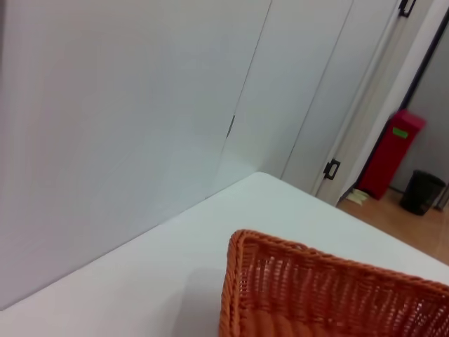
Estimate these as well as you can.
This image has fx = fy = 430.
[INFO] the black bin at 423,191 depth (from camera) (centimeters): 331
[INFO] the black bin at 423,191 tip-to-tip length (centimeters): 33
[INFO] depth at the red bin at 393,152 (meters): 3.25
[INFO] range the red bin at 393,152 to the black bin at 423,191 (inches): 16
